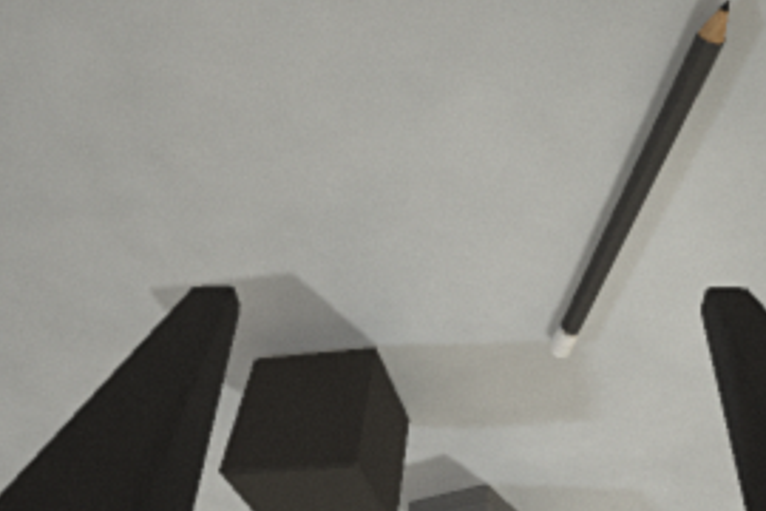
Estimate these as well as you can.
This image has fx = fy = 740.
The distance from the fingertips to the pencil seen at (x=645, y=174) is 0.107 m.
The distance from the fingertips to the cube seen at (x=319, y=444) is 0.157 m.
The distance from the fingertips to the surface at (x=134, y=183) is 0.153 m.
